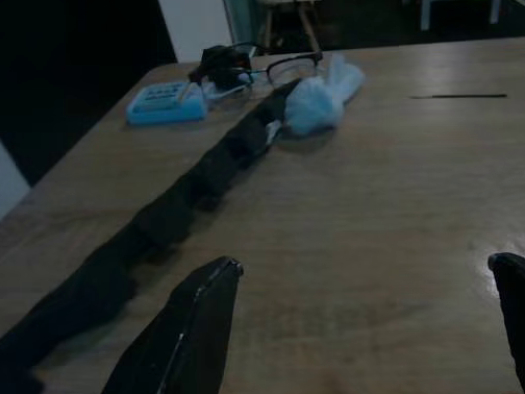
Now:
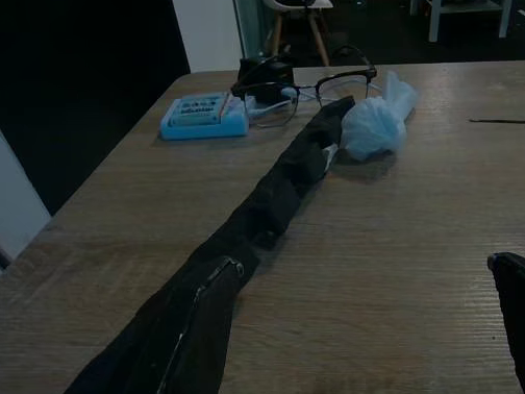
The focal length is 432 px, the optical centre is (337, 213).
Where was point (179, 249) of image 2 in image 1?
[133, 215]
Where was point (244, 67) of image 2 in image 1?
[205, 55]
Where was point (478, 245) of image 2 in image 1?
[392, 202]
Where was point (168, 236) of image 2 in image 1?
[125, 204]
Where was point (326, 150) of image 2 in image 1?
[268, 126]
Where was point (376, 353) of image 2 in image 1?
[286, 289]
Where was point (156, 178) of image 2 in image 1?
[120, 158]
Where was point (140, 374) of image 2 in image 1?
on the gripper
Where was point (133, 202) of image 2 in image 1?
[98, 179]
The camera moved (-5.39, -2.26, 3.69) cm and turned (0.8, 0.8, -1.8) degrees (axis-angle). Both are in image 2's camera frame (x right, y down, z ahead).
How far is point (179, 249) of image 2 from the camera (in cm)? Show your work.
In image 1: (133, 215)
Lens distortion: small
Corrected for the turn = (133, 215) rotated by (-0.8, -0.8, 1.8) degrees = (126, 215)
Shift in x = 126 - 179 = -53 px
Pixels from centre = 126 - 337 = -211 px
Depth = (focal length * move right - pixels from centre * move ahead) / shift = (432 * (-5.39) - (-211) * 3.69) / (-53) = (-2328.48 - (-778.59)) / (-53) = -1549.89 / (-53) = 29.2 cm
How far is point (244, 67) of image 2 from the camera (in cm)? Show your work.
In image 1: (205, 55)
Lens distortion: small
Corrected for the turn = (205, 55) rotated by (-0.8, -0.8, 1.8) degrees = (204, 57)
Shift in x = 204 - 244 = -40 px
Pixels from centre = 204 - 337 = -133 px
Depth = (focal length * move right - pixels from centre * move ahead) / shift = (432 * (-5.39) - (-133) * 3.69) / (-40) = (-2328.48 - (-490.77)) / (-40) = -1837.71 / (-40) = 45.9 cm
